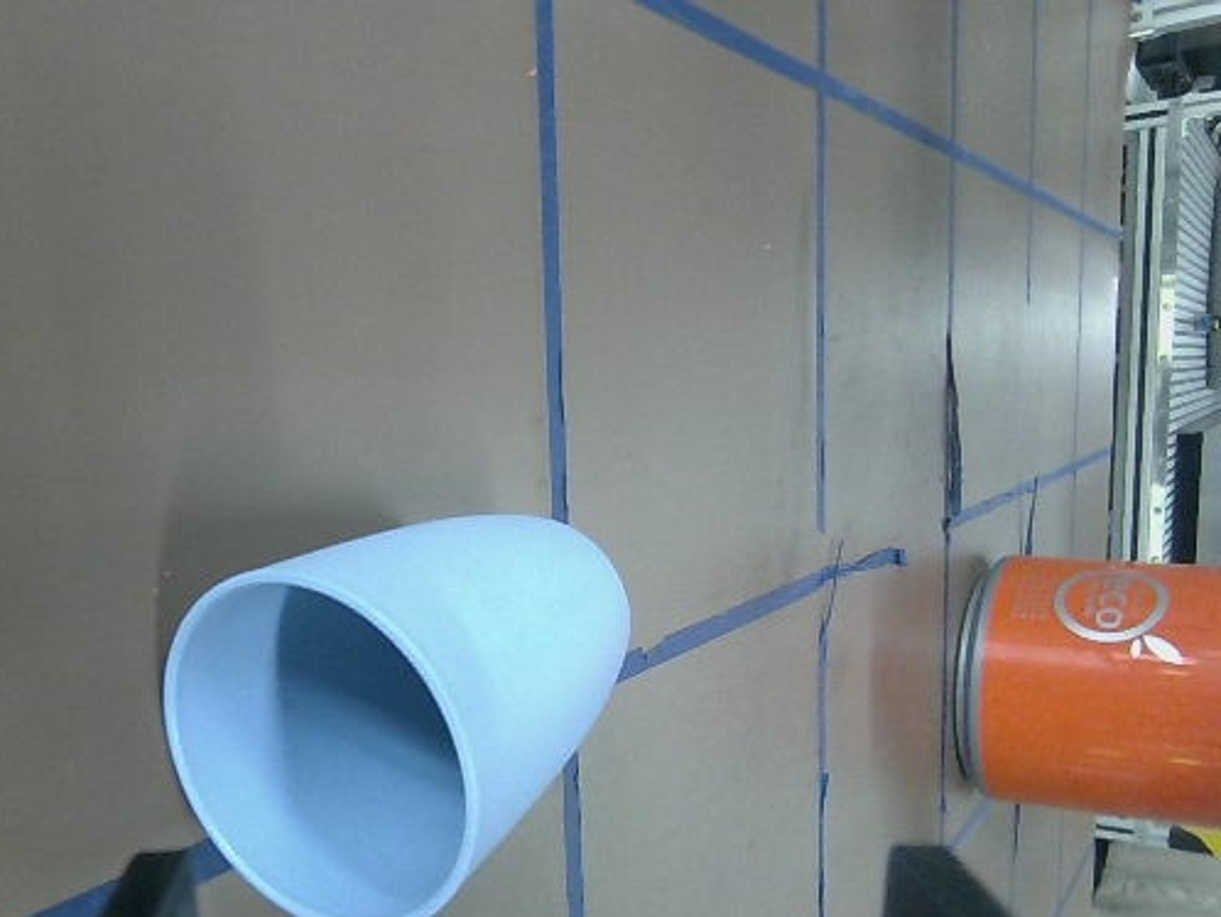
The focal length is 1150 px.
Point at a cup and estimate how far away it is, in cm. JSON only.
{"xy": [364, 753], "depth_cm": 28.0}
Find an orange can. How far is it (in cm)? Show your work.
Location: (1087, 673)
Edges: (1084, 809), (1097, 561)
Size in the image = √((1097 − 1084)² + (809 − 561)²) = 248 px
Physical size ≈ 16.8 cm
Distance = focal length × physical size / size in the image = 1150 × 16.8 / 248 = 77.9 cm
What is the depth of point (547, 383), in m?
0.361
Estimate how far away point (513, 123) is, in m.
0.337
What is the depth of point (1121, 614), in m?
0.741
